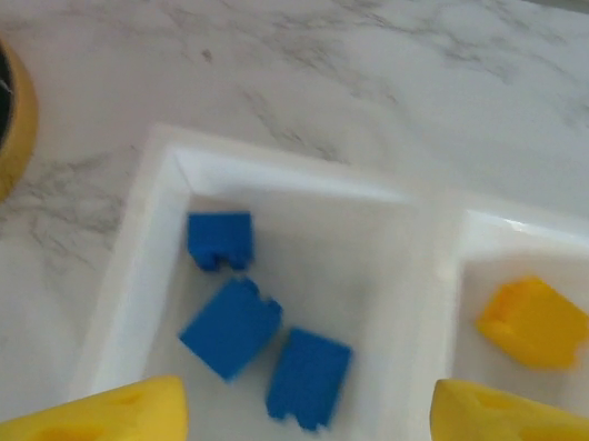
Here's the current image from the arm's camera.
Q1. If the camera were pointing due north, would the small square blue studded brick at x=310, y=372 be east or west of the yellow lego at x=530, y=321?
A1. West

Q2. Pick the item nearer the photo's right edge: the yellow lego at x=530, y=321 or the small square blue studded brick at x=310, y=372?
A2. The yellow lego

